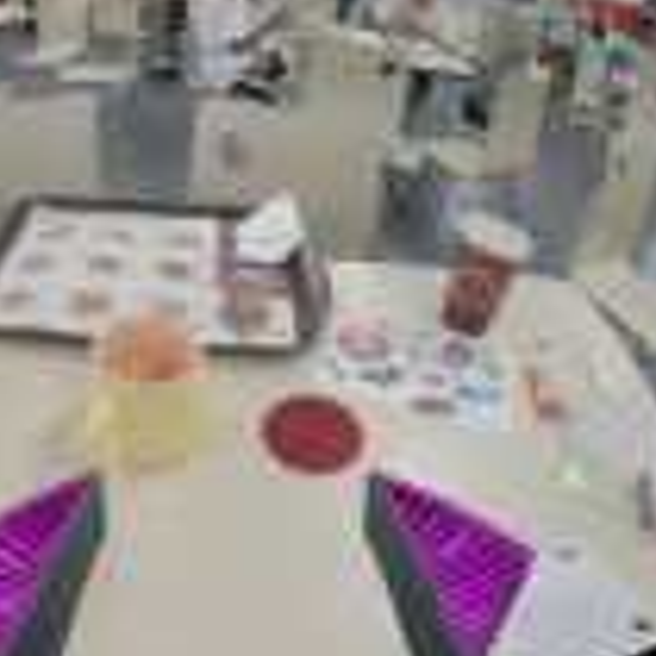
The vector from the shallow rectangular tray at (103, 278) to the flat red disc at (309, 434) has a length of 12 in.
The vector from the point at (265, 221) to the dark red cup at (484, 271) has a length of 12 in.
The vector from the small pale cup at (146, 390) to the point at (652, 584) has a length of 19 in.
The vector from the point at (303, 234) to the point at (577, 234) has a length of 114 in.
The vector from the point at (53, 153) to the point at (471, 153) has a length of 74 in.
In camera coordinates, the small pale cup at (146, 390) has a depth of 15 in.
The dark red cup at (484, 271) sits 23 in from the camera.
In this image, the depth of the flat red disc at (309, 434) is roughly 19 in.
